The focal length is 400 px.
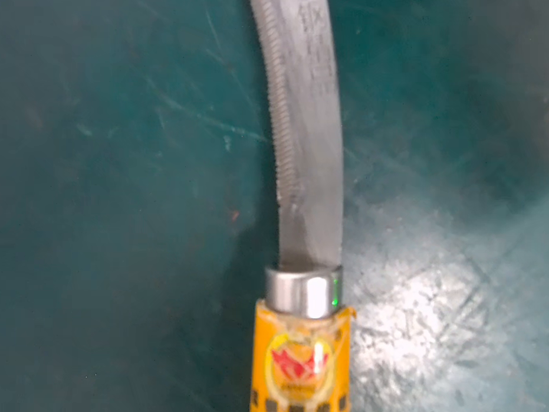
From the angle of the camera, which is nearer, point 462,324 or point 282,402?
point 282,402

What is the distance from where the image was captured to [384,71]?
92mm

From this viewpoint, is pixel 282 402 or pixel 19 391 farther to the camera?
pixel 19 391

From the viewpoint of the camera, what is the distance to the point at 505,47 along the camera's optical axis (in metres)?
0.092

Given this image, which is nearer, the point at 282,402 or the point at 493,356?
the point at 282,402

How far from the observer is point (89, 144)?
0.091 meters

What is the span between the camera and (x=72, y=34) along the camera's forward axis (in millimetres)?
90

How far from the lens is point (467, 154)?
0.304ft

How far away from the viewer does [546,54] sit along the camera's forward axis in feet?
0.302

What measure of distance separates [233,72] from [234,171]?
0.80 inches

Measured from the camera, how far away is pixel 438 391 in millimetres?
95

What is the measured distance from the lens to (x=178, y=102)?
91 mm

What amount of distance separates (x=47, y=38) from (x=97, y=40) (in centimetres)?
1.0

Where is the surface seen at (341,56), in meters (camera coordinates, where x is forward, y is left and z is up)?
(0.091, -0.015, 0.031)

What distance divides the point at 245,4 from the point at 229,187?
37mm

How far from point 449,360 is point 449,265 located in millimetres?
23

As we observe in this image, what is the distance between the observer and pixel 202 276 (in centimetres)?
9.3

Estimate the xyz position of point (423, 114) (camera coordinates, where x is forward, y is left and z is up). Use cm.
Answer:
(9.2, -3.5, 2.0)

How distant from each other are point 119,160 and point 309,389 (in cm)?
6.1

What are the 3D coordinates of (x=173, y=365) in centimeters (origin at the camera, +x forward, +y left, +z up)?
(9.3, 2.4, -3.6)
